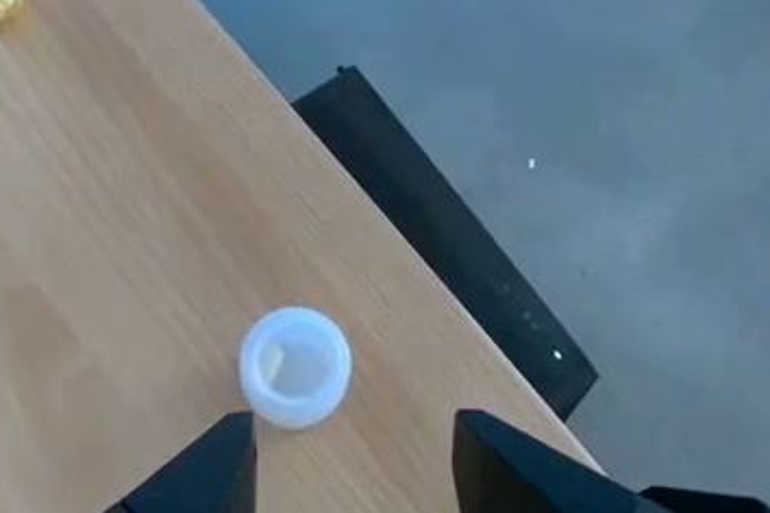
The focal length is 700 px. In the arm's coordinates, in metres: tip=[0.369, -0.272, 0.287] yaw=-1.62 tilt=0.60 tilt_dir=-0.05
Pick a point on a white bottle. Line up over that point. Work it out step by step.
White bottle: pixel (296, 368)
Spot straight below the gripper: (328, 466)
Gap right in the image ≈ -0.011 m
Gap up in the image ≈ 0.024 m
Image right, in the arm's axes = (cos(yaw), sin(yaw)) = (cos(-1.62), sin(-1.62)) = (-0.049, -0.999)
Image up, in the arm's axes = (-sin(yaw), cos(yaw)) = (0.999, -0.049)
Move = gap right × image right + gap up × image up = -0.011 × (-0.049, -0.999) + 0.024 × (0.999, -0.049) = (0.025, 0.010) m
Target = tip + move = (0.369, -0.272) + (0.025, 0.010) = (0.394, -0.262) m
Length of the move = √(0.025² + 0.010²) = 0.027 m
Lined up to begin with (within 0.02 m)? 0.027 ≥ 0.02, so no
